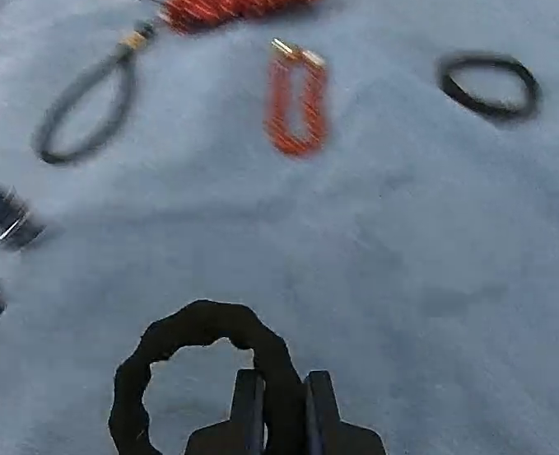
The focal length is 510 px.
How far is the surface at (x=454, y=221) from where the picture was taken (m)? ~0.202 metres
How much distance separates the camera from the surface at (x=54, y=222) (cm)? ~23.2 centimetres
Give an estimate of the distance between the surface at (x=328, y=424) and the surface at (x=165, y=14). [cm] ~31.5 centimetres
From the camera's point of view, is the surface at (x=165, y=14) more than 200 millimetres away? yes
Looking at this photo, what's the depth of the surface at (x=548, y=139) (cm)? ~22.1 centimetres
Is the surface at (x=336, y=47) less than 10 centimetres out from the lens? no
